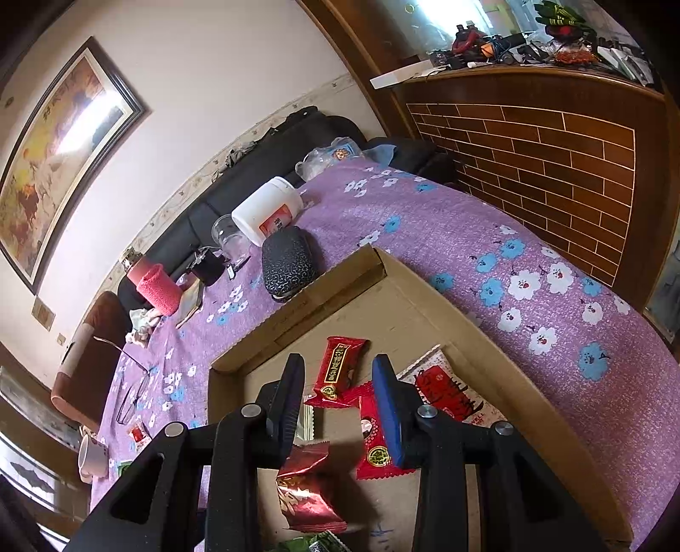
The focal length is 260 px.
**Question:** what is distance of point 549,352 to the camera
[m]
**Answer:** ~0.121 m

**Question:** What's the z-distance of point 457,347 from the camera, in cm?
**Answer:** ~16.4 cm

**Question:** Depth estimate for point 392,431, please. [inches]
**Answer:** ~2.9 in

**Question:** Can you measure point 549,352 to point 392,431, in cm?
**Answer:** ~12.7 cm

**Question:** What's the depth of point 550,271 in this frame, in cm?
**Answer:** ~14.1 cm

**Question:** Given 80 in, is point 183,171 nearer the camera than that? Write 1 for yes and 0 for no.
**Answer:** 1

